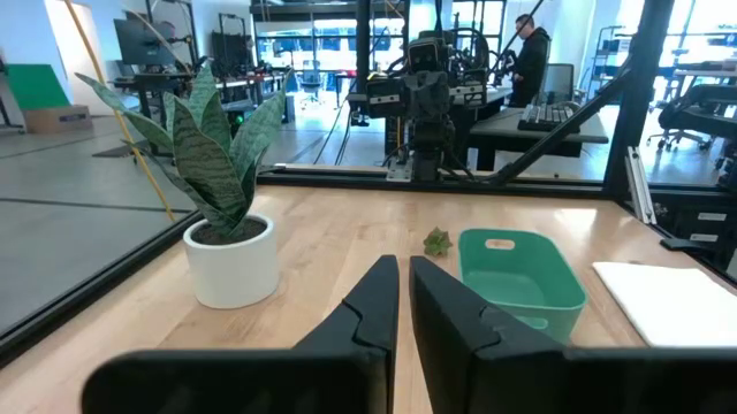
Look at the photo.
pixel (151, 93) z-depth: 388.5 centimetres
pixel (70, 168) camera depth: 387.2 centimetres
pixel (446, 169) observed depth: 77.1 centimetres
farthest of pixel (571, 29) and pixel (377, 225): Pixel (571, 29)
